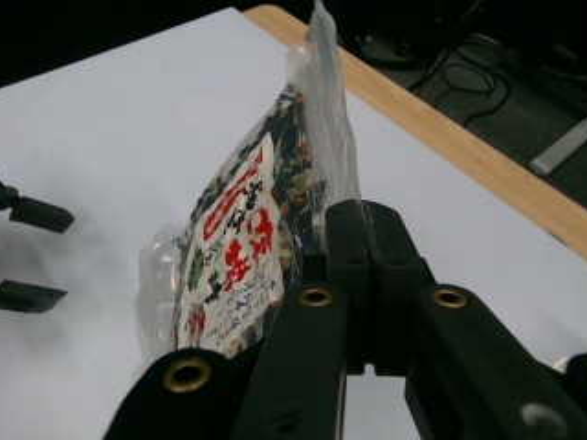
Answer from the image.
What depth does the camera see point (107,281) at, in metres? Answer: 0.342
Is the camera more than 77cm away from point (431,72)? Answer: Yes.
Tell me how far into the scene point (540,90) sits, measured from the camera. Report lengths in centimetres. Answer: 153.9
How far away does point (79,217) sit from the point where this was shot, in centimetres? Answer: 37.5
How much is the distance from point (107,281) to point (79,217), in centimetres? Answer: 7.4
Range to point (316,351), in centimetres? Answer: 6.0
